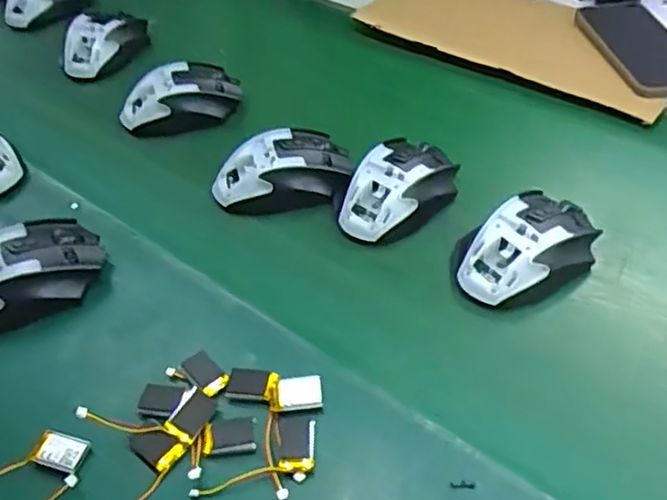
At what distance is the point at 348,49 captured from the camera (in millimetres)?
732

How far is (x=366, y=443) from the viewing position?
0.39 m

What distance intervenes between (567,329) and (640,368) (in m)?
0.05

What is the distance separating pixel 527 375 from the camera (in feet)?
1.36

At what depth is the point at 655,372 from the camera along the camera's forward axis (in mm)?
416

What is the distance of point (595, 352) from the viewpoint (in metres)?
0.43

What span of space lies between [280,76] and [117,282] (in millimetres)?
466

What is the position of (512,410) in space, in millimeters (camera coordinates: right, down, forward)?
(110, 98, 399)

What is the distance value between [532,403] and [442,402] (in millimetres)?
56

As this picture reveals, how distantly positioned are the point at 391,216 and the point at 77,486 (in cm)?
28.3

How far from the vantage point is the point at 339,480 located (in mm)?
379

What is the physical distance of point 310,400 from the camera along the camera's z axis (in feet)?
1.33

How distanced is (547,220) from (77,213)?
36.9 cm

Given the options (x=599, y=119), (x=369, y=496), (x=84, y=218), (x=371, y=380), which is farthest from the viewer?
(x=599, y=119)

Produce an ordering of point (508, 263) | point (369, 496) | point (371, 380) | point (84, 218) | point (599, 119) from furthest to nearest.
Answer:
1. point (599, 119)
2. point (84, 218)
3. point (508, 263)
4. point (371, 380)
5. point (369, 496)

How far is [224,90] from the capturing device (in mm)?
632

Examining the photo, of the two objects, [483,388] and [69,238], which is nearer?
[483,388]

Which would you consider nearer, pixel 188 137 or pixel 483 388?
pixel 483 388

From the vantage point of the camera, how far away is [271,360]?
0.43 metres

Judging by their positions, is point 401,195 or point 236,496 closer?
point 236,496

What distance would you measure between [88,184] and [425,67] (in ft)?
1.15

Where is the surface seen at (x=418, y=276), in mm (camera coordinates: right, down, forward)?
(63, 20, 480)

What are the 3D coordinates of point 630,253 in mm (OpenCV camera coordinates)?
(225, 2, 493)
